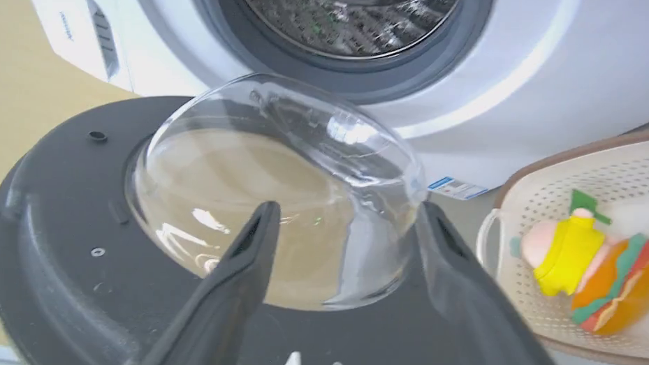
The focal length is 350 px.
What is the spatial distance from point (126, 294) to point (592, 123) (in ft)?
1.968

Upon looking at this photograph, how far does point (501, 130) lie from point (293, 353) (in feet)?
1.533

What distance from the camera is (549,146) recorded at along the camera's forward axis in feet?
1.800

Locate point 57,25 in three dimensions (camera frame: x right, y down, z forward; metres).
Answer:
(-0.357, -0.210, 0.468)

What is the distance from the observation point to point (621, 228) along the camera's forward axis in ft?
1.471

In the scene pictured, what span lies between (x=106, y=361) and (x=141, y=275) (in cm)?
5.2

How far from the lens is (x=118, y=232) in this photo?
0.805ft

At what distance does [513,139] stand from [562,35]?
0.210m

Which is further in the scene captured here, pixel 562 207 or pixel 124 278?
pixel 562 207

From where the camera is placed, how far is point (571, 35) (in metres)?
0.359

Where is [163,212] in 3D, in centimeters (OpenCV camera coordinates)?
(-11.7, 2.2, 25.5)

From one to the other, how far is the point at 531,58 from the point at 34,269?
508 mm

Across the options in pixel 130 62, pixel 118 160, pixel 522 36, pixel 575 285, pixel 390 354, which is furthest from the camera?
pixel 130 62

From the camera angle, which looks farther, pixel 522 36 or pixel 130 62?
pixel 130 62

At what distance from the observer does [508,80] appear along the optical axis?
43.6cm

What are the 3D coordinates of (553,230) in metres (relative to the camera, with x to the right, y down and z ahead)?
(0.324, 0.068, 0.465)

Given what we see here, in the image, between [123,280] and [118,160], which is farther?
[118,160]

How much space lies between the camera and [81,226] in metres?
0.241

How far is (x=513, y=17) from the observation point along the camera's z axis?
1.202ft

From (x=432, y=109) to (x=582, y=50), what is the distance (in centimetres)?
20.1

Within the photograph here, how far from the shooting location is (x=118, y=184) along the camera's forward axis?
0.273 meters

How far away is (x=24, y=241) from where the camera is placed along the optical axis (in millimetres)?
229

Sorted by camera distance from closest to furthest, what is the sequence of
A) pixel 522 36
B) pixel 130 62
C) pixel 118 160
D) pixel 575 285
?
pixel 118 160 → pixel 522 36 → pixel 575 285 → pixel 130 62
